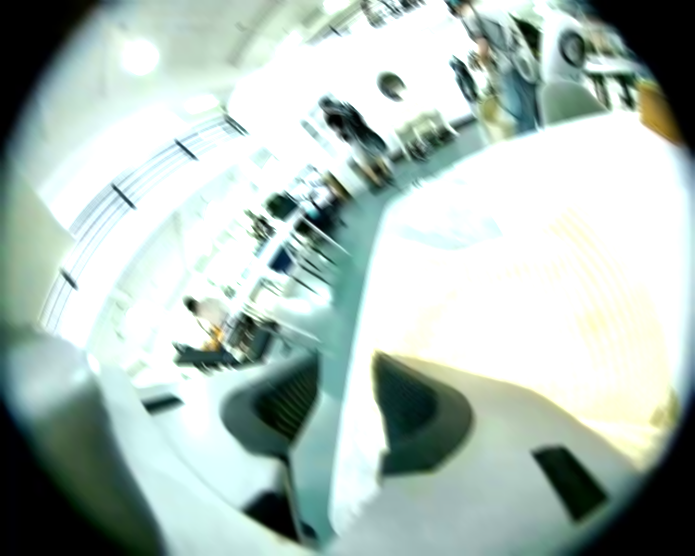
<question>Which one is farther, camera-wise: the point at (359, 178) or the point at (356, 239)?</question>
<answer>The point at (359, 178), I'd say.</answer>
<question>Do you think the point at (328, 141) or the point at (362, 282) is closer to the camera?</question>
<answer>The point at (362, 282) is nearer.</answer>
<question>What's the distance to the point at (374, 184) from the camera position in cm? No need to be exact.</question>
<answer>About 284 centimetres.</answer>
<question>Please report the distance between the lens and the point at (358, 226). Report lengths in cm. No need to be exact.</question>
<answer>Maybe 225 centimetres.</answer>
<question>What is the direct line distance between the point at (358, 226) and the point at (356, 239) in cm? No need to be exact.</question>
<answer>Around 30 centimetres.</answer>
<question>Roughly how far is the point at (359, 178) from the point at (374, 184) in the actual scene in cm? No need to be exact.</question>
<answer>My estimate is 38 centimetres.</answer>
